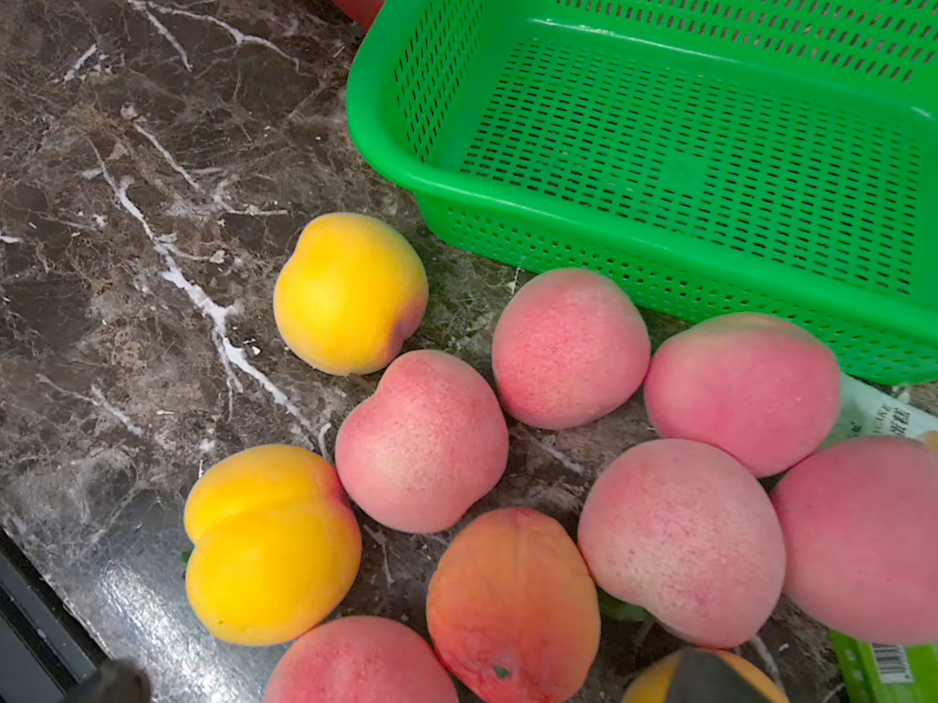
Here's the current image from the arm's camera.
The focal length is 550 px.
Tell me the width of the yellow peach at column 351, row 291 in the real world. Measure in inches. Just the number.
2.8
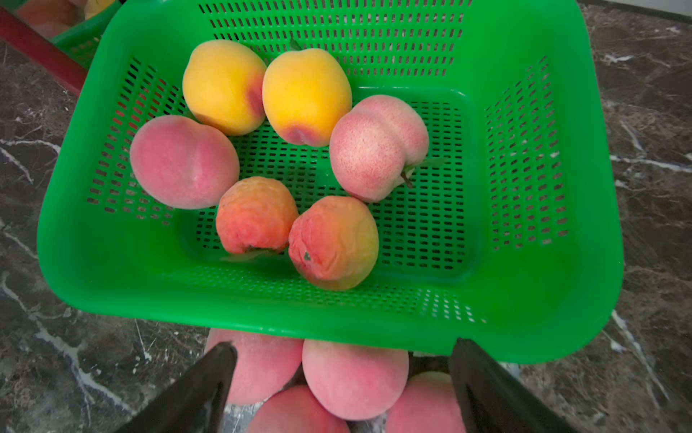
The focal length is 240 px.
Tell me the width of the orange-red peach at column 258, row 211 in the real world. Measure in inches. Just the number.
2.5
